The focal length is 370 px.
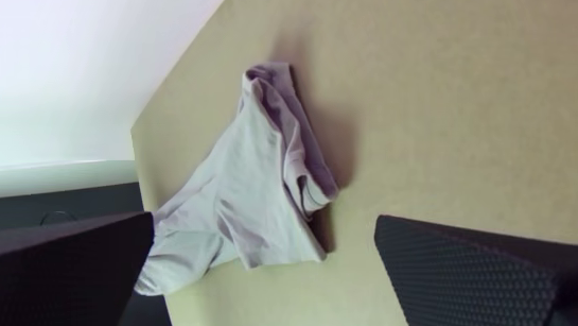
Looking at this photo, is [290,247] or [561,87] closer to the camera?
[561,87]

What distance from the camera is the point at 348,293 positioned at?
346 mm

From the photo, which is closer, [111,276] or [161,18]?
[111,276]

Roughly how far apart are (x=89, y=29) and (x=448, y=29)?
48.8 cm

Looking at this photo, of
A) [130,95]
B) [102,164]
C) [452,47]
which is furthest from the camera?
[102,164]

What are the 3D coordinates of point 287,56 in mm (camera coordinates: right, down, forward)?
(0, -112, 376)

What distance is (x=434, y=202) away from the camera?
0.262 m

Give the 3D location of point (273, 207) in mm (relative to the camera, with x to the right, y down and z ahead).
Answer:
(-18, 52, 424)

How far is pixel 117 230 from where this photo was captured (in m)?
0.083

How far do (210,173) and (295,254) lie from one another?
194 millimetres

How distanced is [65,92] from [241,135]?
46.0cm

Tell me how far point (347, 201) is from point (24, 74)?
586 mm

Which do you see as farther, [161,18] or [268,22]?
[161,18]

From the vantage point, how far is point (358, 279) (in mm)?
333

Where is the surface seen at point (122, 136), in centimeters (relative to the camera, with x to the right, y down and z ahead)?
(-48.5, -7.2, 98.6)

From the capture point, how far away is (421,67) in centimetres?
25.5

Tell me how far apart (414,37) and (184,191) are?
465 mm

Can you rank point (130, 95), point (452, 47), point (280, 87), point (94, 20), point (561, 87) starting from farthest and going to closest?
1. point (130, 95)
2. point (94, 20)
3. point (280, 87)
4. point (452, 47)
5. point (561, 87)

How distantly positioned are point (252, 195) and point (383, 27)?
0.261 m

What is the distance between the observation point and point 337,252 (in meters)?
0.351

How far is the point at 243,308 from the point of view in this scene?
527 mm

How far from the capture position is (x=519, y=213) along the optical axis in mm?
208

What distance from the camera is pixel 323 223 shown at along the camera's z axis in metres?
0.364
